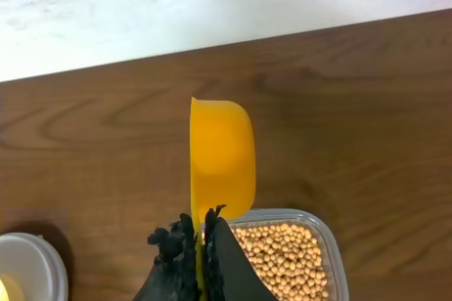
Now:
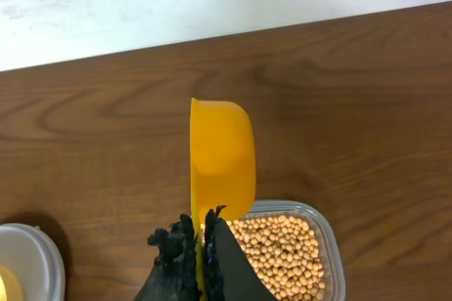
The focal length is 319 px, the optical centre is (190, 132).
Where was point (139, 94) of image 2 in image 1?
[141, 103]
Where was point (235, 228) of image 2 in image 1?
[237, 236]
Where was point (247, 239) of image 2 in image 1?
[249, 248]
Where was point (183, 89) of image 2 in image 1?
[185, 97]
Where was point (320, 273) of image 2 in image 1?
[323, 281]
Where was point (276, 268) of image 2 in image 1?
[279, 276]
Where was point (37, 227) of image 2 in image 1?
[40, 236]
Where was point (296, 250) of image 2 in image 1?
[299, 259]
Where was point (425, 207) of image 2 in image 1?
[427, 215]
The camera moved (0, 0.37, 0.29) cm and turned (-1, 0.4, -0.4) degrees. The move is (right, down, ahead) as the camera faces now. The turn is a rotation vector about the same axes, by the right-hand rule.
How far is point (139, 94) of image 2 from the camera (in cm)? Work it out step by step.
Match in image 1: (141, 103)
Lens distortion: small
Without the rotation = (141, 103) rotated by (1, -0.4, 0.4) degrees = (139, 97)
Disparity in y = 97 - 94 = 3 px, too small to triangulate
Estimated depth ≈ 48.5 cm
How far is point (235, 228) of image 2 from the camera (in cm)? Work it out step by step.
Match in image 1: (237, 236)
Lens distortion: small
Without the rotation = (237, 236) rotated by (1, -0.4, 0.4) degrees = (234, 230)
Disparity in y = 230 - 228 = 2 px, too small to triangulate
Estimated depth ≈ 34.6 cm
